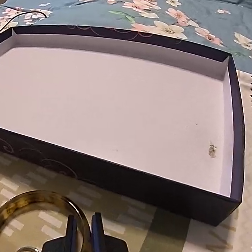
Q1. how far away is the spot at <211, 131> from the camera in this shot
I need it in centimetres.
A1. 18.3

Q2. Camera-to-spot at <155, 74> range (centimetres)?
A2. 24.0

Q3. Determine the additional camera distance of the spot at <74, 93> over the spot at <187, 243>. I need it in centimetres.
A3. 9.4

